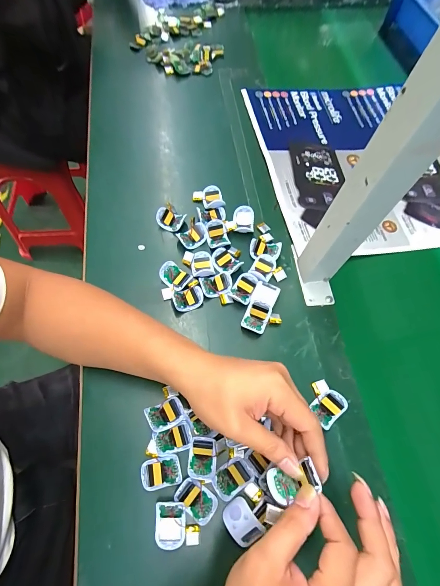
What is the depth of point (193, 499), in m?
0.314
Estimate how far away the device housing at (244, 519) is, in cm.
30.7
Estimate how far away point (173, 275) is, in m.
0.411
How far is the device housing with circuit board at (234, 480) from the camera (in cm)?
32.4
